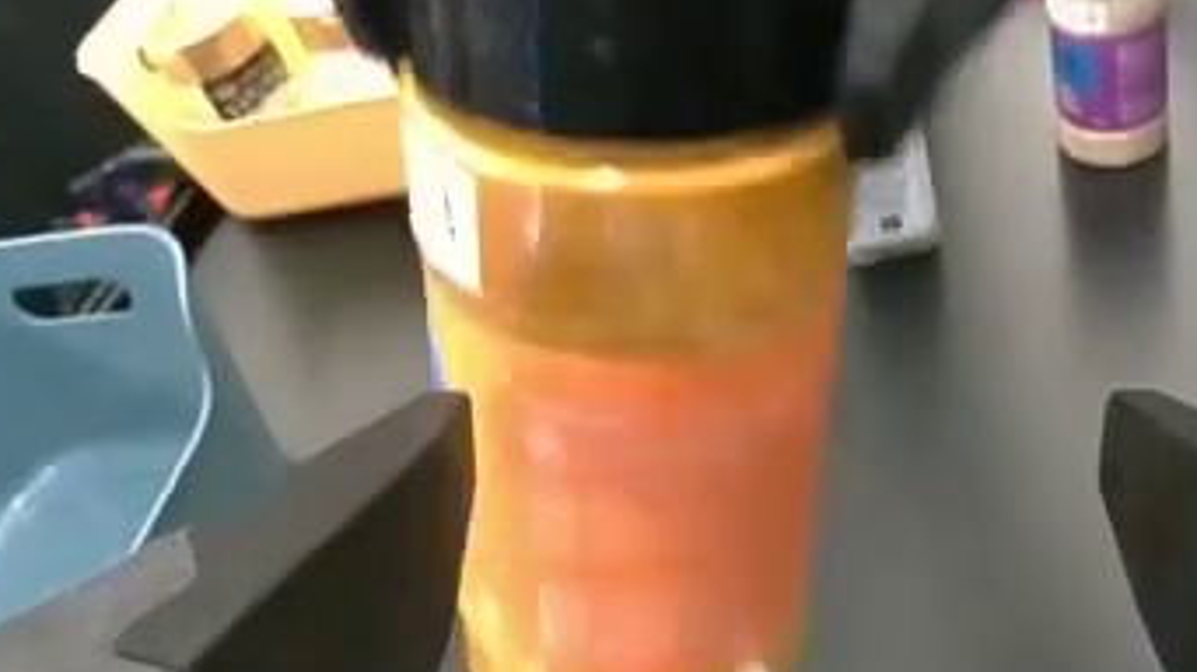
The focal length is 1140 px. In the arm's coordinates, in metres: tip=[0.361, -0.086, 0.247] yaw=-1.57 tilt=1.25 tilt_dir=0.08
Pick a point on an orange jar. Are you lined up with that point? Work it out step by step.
Orange jar: pixel (614, 470)
Spot straight below the gripper: (794, 436)
Offset right in the picture ≈ -0.019 m
Offset up in the picture ≈ 0.000 m
Picture right, in the arm's axes = (cos(yaw), sin(yaw)) = (cos(-1.57), sin(-1.57)) = (0.001, -1.000)
Picture up, in the arm's axes = (-sin(yaw), cos(yaw)) = (1.000, 0.001)
Move = offset right · picture right + offset up · picture up = -0.019 · (0.001, -1.000) + 0.000 · (1.000, 0.001) = (0.000, 0.019) m
Target = tip + move = (0.361, -0.086) + (0.000, 0.019) = (0.361, -0.067) m
Length of the move = √(0.000² + 0.019²) = 0.019 m
Lined up (within 0.02 m)? 0.019 < 0.02, so yes
